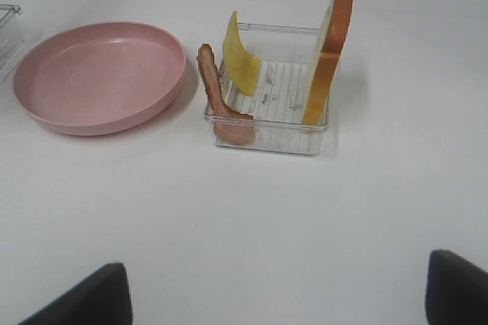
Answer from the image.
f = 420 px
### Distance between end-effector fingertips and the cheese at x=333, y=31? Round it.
35 cm

